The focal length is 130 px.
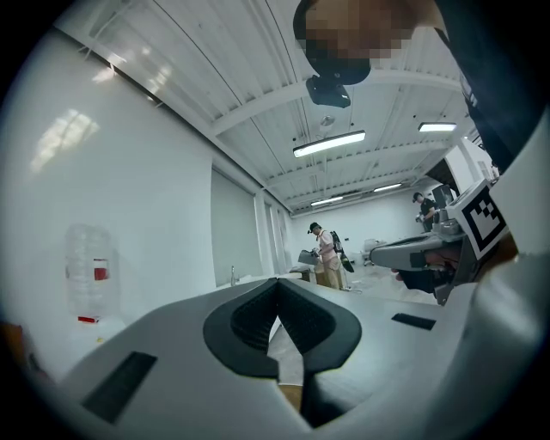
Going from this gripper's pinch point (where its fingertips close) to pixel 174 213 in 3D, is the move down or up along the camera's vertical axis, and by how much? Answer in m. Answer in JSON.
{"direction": "up", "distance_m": 0.062}

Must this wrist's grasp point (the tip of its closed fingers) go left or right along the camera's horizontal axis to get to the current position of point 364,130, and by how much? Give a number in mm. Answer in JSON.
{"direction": "right", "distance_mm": 1642}

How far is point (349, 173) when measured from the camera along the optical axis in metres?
3.308

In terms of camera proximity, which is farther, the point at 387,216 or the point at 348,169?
the point at 387,216

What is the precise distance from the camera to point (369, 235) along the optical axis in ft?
12.472

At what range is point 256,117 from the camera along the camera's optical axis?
5.107 feet

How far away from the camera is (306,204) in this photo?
14.908ft

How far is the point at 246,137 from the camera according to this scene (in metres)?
1.894

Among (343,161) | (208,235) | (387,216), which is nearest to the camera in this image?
(208,235)

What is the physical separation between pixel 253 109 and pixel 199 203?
1294 millimetres

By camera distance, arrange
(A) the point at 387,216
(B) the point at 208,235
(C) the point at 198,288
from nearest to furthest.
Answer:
(C) the point at 198,288
(B) the point at 208,235
(A) the point at 387,216

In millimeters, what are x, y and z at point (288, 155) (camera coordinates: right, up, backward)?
(265, 1193, -2492)

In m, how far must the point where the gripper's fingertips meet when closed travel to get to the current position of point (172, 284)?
1.257

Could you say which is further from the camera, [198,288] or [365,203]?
[365,203]

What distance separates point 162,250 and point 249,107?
5.871 feet

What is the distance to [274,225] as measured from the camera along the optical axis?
12.918ft

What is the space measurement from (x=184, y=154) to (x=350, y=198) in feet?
15.166

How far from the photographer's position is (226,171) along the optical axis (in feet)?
7.081

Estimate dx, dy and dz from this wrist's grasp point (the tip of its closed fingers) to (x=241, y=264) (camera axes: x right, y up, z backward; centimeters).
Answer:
(-57.5, -79.5, -197.3)

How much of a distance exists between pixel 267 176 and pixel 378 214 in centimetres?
391.4

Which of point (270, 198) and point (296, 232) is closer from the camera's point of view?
point (270, 198)

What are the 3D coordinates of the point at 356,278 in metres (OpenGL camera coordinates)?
(2.153, -1.718, -2.907)

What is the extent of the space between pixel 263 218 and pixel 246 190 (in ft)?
2.561

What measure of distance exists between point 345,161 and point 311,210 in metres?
2.214

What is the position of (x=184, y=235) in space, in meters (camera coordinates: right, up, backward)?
(-0.879, -0.208, -1.094)

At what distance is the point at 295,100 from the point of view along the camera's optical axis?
1.367 meters

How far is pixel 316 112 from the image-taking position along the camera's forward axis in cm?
155.1
